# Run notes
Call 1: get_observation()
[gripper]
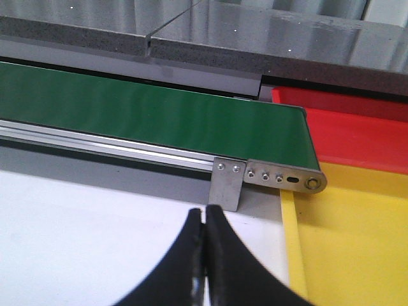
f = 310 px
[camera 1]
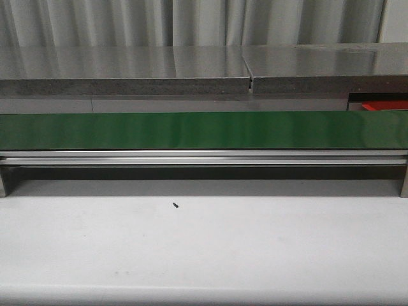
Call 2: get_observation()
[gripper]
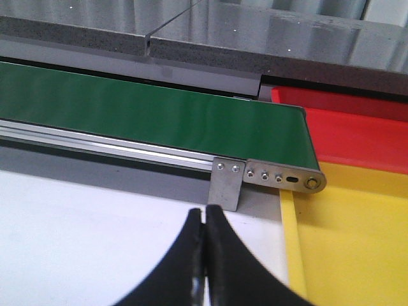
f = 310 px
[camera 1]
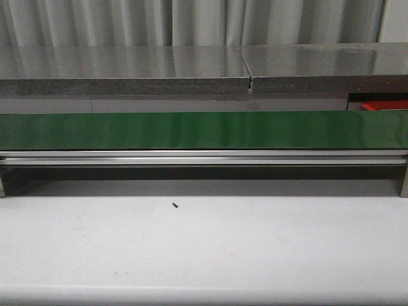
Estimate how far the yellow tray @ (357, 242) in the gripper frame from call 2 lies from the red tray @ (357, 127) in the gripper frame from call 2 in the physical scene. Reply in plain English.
It's about 287 mm.
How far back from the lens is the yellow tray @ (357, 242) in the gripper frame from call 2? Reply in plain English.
327 mm or so.
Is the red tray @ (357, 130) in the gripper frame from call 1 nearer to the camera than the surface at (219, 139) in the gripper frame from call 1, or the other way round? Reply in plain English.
The closer one is the surface at (219, 139) in the gripper frame from call 1.
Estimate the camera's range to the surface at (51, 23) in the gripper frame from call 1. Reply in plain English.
595 mm or so.
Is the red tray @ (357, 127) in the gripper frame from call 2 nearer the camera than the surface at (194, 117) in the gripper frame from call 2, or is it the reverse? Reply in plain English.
Pretty sure it's the surface at (194, 117) in the gripper frame from call 2.
